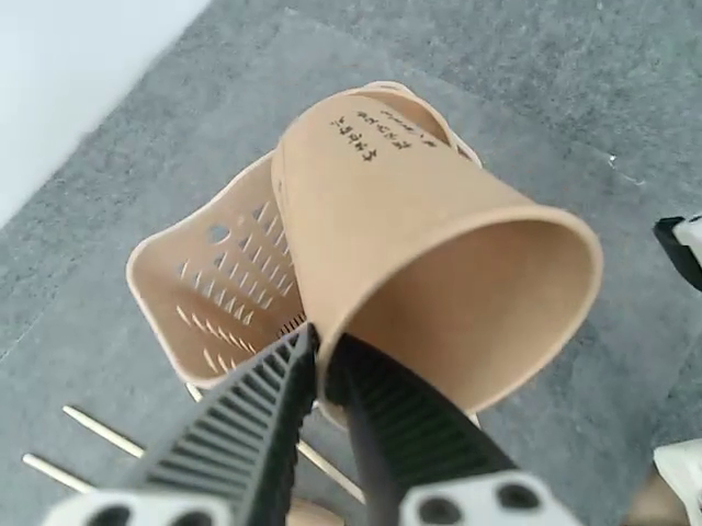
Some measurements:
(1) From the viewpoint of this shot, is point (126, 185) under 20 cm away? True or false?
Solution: false
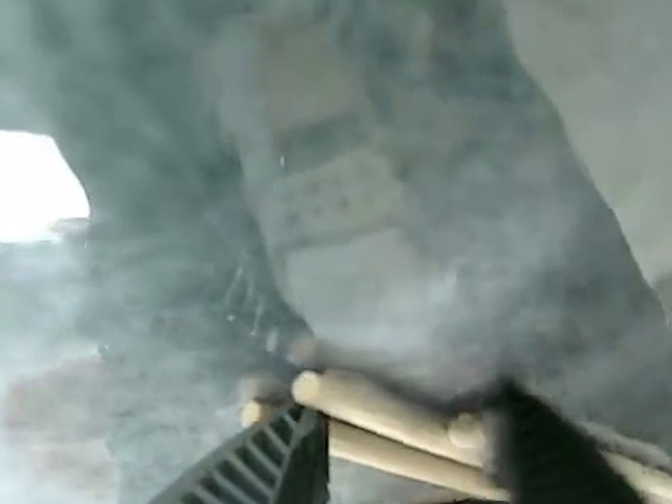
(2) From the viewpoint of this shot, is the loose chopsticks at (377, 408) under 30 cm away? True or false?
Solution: true
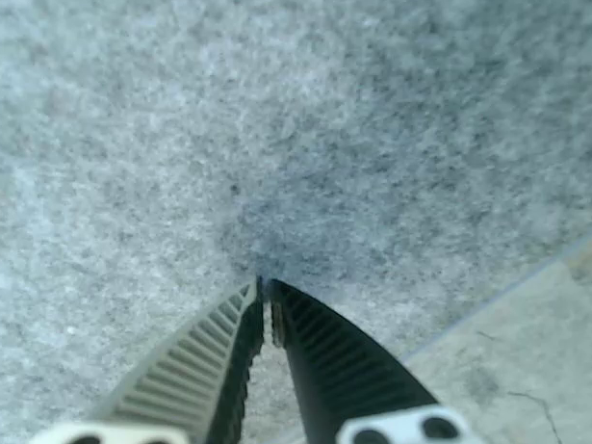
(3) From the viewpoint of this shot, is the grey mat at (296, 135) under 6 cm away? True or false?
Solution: false
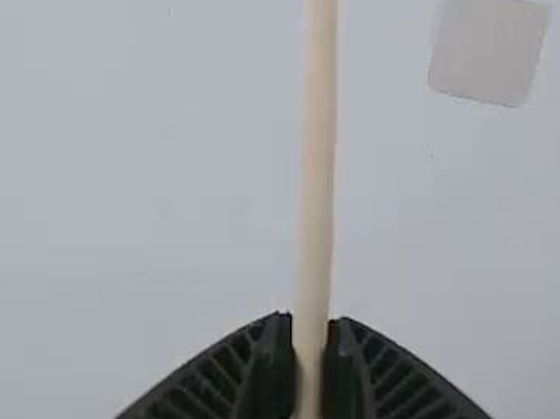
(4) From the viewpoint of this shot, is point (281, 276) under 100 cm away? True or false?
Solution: true
